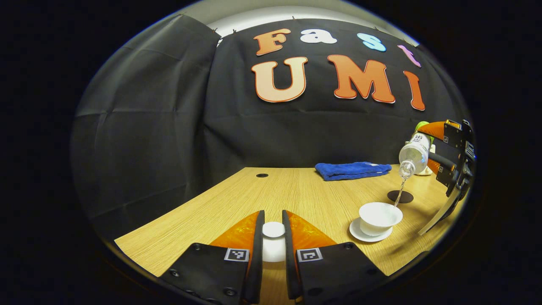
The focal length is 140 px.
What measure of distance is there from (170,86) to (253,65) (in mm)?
481

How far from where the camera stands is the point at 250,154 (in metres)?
0.762

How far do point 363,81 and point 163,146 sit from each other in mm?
1001

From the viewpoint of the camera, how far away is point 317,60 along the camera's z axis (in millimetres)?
525

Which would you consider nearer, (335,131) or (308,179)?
(308,179)

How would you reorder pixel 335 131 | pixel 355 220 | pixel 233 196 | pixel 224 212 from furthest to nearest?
pixel 335 131 > pixel 233 196 > pixel 224 212 > pixel 355 220

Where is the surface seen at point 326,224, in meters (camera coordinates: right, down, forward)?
(0.113, 0.164, 0.229)

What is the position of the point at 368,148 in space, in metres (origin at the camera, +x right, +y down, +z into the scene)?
(0.501, -0.035, 0.568)

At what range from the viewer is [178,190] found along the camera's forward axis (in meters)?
0.504

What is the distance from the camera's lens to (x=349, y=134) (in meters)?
0.585

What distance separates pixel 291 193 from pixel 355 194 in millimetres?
206

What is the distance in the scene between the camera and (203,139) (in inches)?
28.37

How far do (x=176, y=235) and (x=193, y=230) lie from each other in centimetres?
4.3

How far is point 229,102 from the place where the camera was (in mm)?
708

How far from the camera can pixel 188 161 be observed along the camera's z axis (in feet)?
1.913

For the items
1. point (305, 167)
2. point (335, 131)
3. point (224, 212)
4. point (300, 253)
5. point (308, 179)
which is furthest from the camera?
point (305, 167)

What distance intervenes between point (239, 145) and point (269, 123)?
0.230 m

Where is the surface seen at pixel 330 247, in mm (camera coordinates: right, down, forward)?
(40, 70, 63)

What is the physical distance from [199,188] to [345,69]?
41.84 inches

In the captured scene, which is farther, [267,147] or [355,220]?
[267,147]

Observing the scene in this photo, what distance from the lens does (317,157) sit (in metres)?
0.665

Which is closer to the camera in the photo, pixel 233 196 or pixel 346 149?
pixel 233 196

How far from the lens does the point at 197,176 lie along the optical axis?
643 mm
